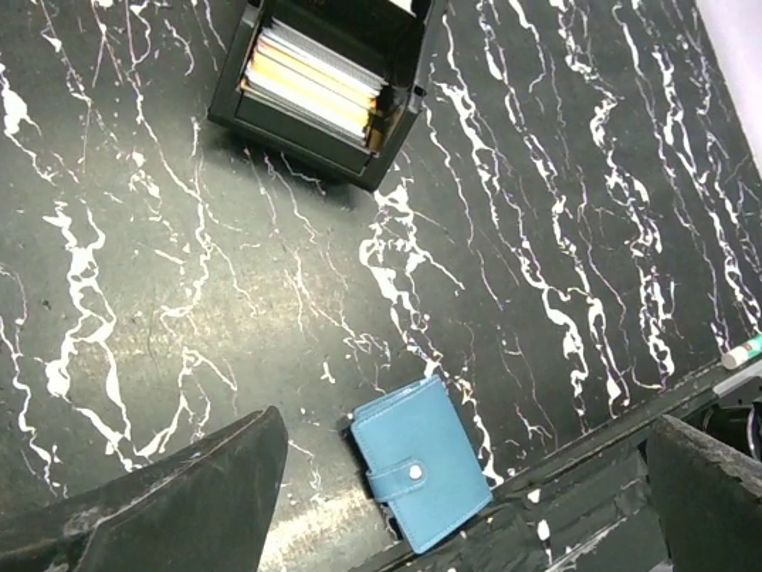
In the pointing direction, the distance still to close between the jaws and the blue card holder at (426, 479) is 12.5 centimetres.
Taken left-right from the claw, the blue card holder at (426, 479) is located 3.0 centimetres to the left.
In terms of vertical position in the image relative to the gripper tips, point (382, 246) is further up.
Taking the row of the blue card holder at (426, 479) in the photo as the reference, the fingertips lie above it.
